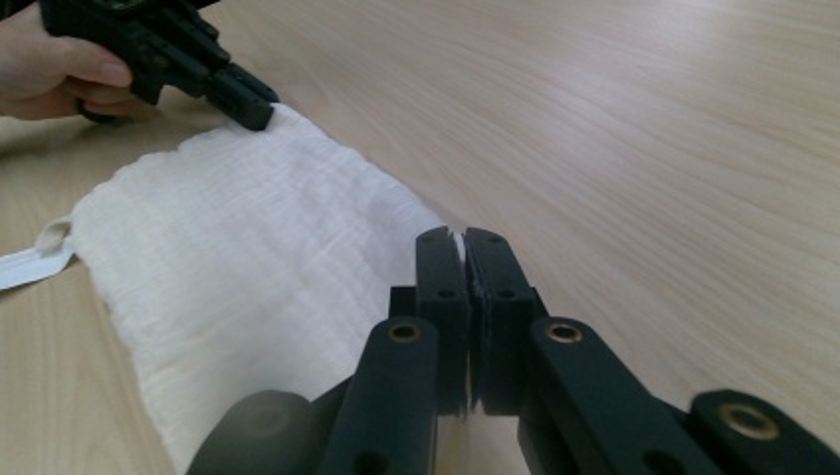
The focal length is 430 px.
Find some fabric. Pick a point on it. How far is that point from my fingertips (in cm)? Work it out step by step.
Where the fingertips would meet: pixel (453, 262), depth ≈ 11.2 cm
Fabric: pixel (242, 236), depth ≈ 22.9 cm
Ahead = object depth - fingertip depth = 22.9 - 11.2 = 11.7 cm
Right of the fingertips ≈ -10.3 cm
Down from the fingertips ≈ -0.7 cm
Distance = √(ahead² + right² + down²) = √(11.7² + (-10.3)² + (-0.7)²) = 15.6 cm
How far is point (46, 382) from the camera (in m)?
0.191
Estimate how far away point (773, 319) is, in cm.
16.0
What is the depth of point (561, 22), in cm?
32.7
